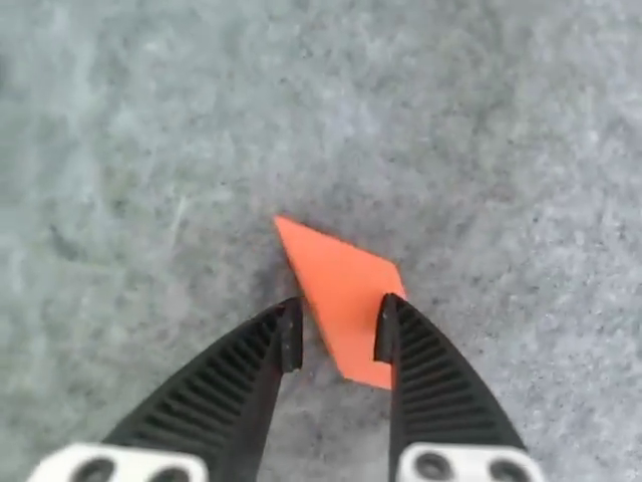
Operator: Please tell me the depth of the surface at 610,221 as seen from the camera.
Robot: 15.3 cm
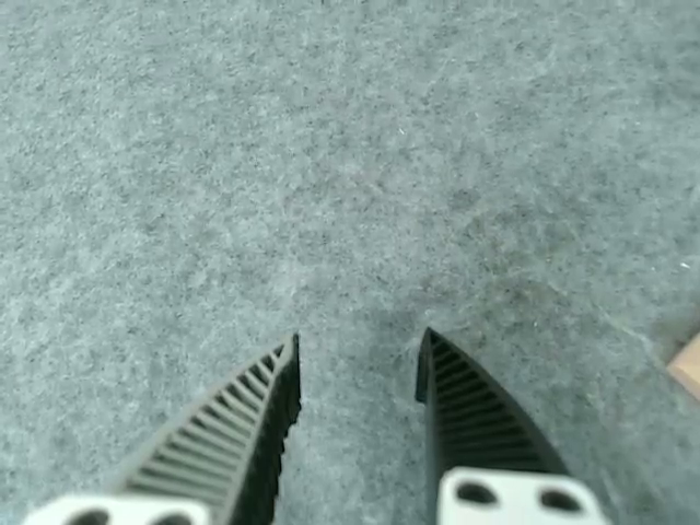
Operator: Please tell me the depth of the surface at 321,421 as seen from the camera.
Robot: 15.2 cm
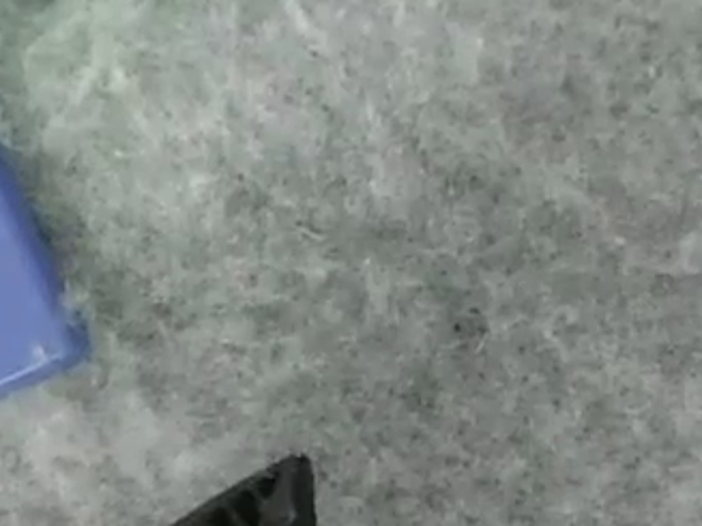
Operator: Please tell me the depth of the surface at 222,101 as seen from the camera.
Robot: 14.4 cm
